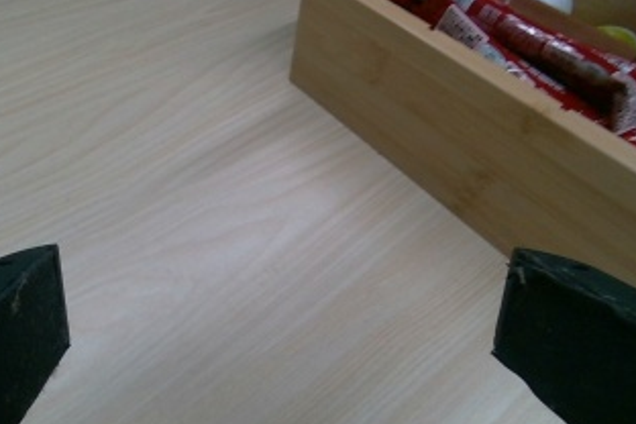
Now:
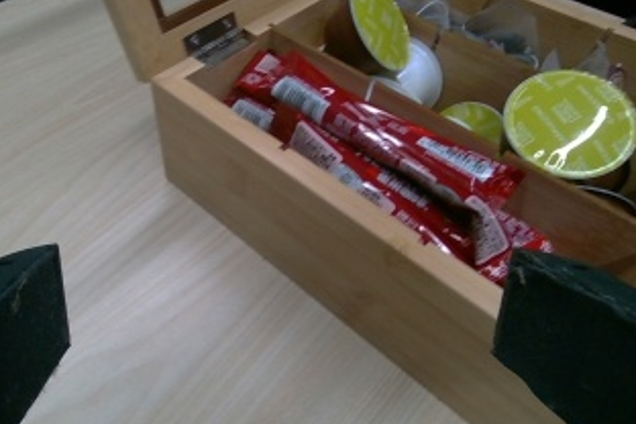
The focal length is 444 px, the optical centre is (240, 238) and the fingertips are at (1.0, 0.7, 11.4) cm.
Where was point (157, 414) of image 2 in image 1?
[281, 259]
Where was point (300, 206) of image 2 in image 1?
[439, 83]
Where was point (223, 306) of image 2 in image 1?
[337, 186]
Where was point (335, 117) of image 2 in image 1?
[481, 8]
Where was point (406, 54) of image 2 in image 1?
out of view
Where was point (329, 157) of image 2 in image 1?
[475, 38]
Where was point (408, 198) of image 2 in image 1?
[546, 82]
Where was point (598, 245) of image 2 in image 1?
out of view
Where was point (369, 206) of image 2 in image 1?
[513, 79]
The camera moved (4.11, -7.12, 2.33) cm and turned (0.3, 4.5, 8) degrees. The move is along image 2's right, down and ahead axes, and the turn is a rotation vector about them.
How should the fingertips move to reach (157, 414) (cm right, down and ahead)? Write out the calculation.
Match in image 1: (281, 259)
Lens distortion: small
With the camera's turn undone = (281, 259) rotated by (-0.3, -4.5, -8) degrees = (249, 258)
Disparity in y = 258 - 414 = -156 px
Pixels from centre = 258 - 238 = 20 px
Depth = (focal length * move down - pixels from centre * move ahead) / disparity = (444 * (-7.12) - 20 * 2.33) / (-156) = (-3161.28 - 46.6) / (-156) = -3207.88 / (-156) = 20.6 cm
Right of the camera = (x - centre x) * depth / focal length = (157 - 240) * 20.6 / 444 = -3.9 cm
Down from the camera = (y - centre y) * depth / focal length = (414 - 238) * 20.6 / 444 = 8.2 cm
From the fingertips = (right, down, depth) - fingertips = (-3.9, 8.2, 20.6) - (1.0, 0.7, 11.4) = (-4.9, 7.5, 9.2) cm
Would the fingertips close on that exact spot? no
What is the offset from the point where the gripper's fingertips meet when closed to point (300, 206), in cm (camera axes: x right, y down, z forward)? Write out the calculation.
Match in image 1: (439, 83)
Lens distortion: small
With the camera's turn undone = (439, 83) rotated by (-0.3, -4.5, -8) degrees = (376, 67)
Disparity in y = 67 - 206 = -139 px
Pixels from centre = 67 - 238 = -171 px
Depth = (focal length * move down - pixels from centre * move ahead) / disparity = (444 * (-7.12) - (-171) * 2.33) / (-139) = (-3161.28 - (-398.43)) / (-139) = -2762.85 / (-139) = 19.9 cm
Right of the camera = (x - centre x) * depth / focal length = (300 - 240) * 19.9 / 444 = 2.7 cm
Down from the camera = (y - centre y) * depth / focal length = (206 - 238) * 19.9 / 444 = -1.4 cm
From the fingertips = (right, down, depth) - fingertips = (2.7, -1.4, 19.9) - (1.0, 0.7, 11.4) = (1.7, -2.1, 8.5) cm
Would the fingertips close on that exact spot? no
